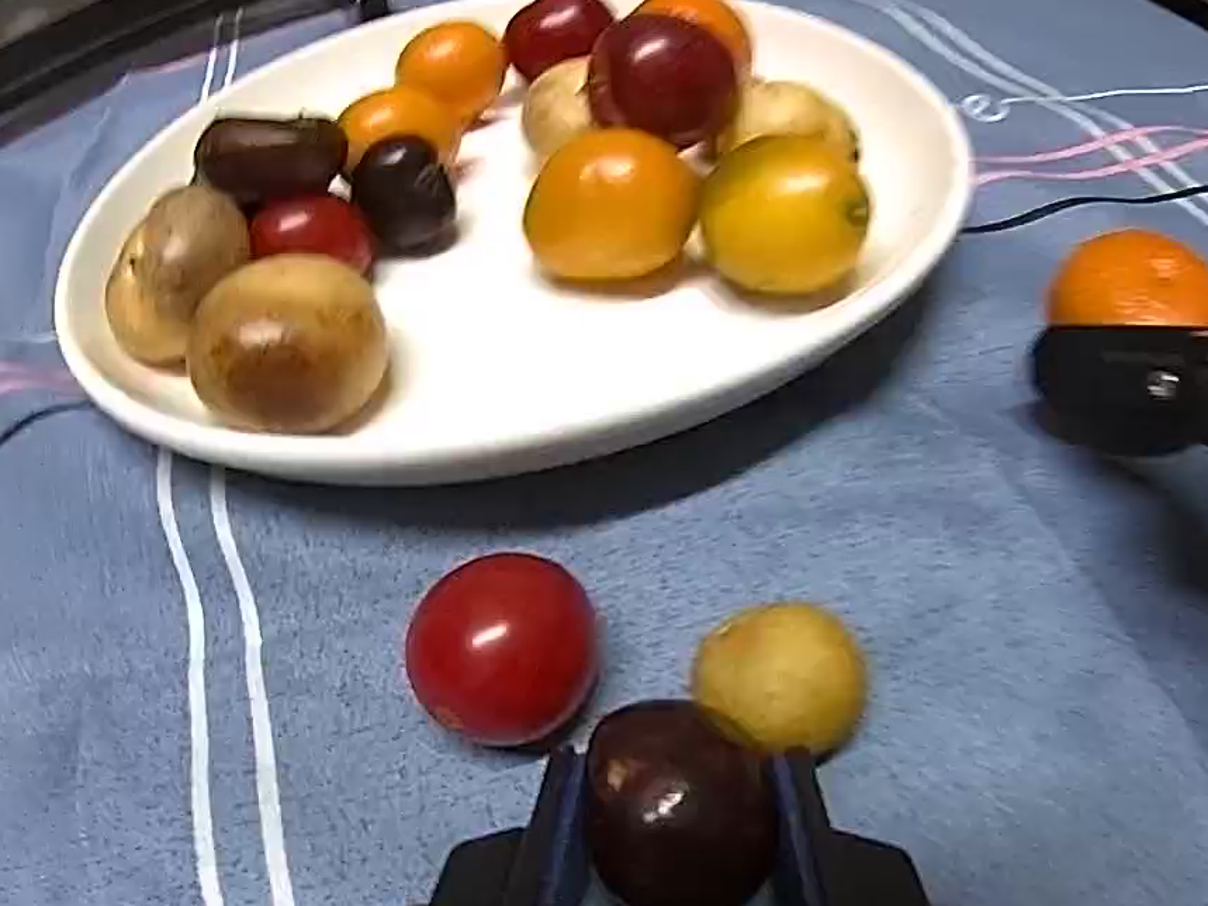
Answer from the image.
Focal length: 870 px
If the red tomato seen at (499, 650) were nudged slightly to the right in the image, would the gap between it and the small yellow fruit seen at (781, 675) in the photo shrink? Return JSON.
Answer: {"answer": "yes"}
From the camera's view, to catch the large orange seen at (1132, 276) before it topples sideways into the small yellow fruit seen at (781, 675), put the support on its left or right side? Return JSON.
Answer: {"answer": "left"}
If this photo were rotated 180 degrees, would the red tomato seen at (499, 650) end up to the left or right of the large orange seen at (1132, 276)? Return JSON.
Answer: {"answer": "right"}
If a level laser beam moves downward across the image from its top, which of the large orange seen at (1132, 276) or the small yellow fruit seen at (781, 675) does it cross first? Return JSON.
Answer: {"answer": "the large orange"}
